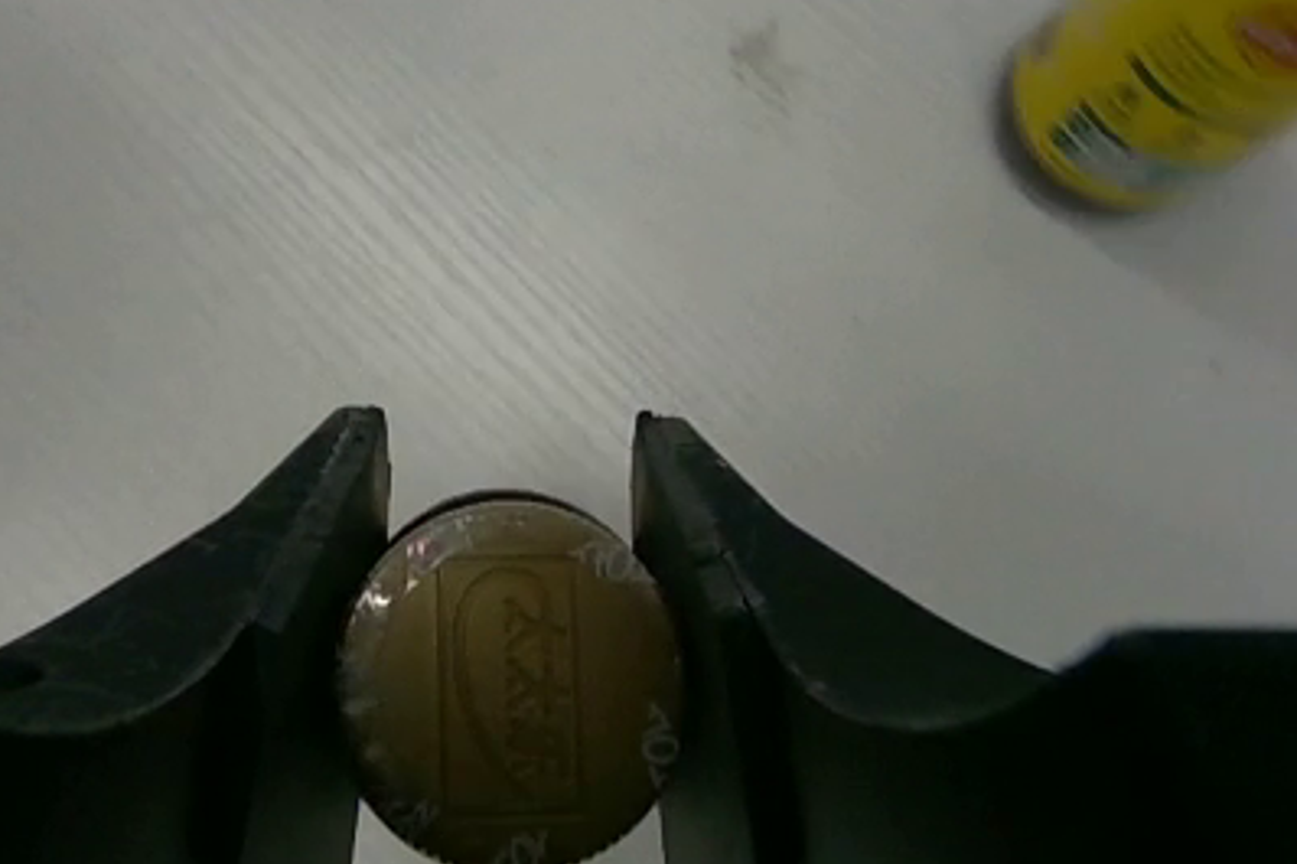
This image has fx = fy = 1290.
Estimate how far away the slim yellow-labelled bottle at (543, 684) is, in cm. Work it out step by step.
True span ≈ 2.6 cm
Endpoints: (337, 684), (682, 684)
Span in the image = 682 − 337 = 345 px
Distance = focal length × true span ÷ span in the image = 1290 × 2.6 ÷ 345 = 9.7 cm
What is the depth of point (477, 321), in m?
0.26
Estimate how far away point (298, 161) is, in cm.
26.4
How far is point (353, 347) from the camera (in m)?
0.26
